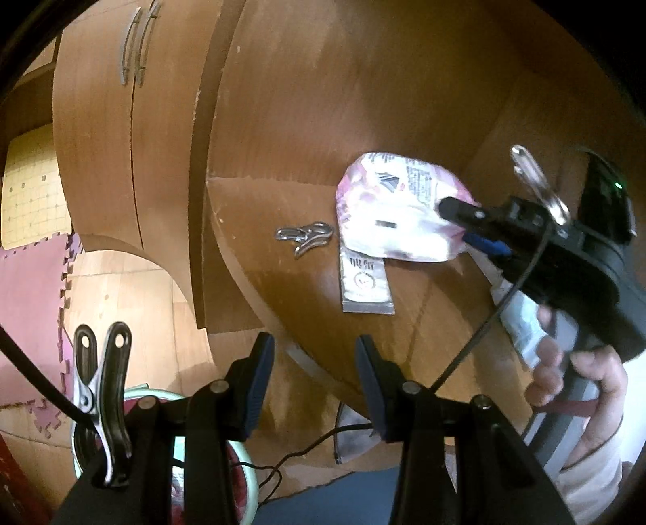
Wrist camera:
Which has the lower depth value, the point at (300, 406) or the point at (342, 158)?
1: the point at (300, 406)
2: the point at (342, 158)
-> 2
Find the distance between the point at (196, 161) and the camera.
1: 61 mm
2: 378 mm
3: 205 mm
4: 112 mm
-> 3
In this image, is the point at (262, 255) over 100 mm away from the camera?
1: Yes
2: No
-> 1
Which one is less deep in the scene, the point at (224, 173) or the point at (149, 343)?
1: the point at (224, 173)
2: the point at (149, 343)
-> 1
Estimate the distance from the camera to the point at (297, 91).
1: 39 mm
2: 176 mm
3: 83 mm
4: 18 mm
-> 2
